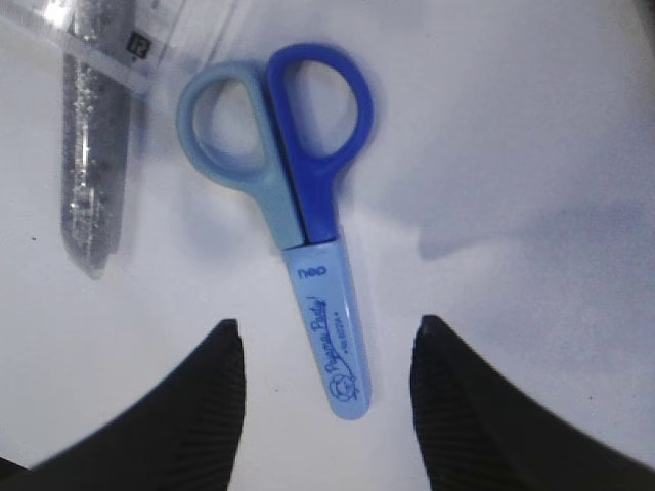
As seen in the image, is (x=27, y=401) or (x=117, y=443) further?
(x=27, y=401)

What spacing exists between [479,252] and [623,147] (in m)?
0.048

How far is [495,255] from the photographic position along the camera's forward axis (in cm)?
15.3

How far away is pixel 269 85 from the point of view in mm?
132

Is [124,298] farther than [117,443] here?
Yes

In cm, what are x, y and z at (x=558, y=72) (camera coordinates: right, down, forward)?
(5.9, -4.0, 13.1)

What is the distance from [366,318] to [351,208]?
0.040 metres

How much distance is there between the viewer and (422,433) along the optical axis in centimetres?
11.0

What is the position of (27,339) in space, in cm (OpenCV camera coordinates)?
(-10.6, 4.0, 17.8)

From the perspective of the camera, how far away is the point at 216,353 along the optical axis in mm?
97

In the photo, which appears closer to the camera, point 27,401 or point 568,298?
point 568,298

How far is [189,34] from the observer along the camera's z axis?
0.438ft

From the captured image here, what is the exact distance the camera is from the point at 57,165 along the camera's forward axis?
15.1cm

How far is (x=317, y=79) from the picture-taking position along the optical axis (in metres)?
0.136

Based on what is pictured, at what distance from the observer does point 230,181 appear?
0.143m

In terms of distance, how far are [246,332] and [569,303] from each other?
105 mm

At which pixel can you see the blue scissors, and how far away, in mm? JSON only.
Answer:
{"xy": [306, 234], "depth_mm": 149}

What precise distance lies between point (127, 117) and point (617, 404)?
7.18 inches
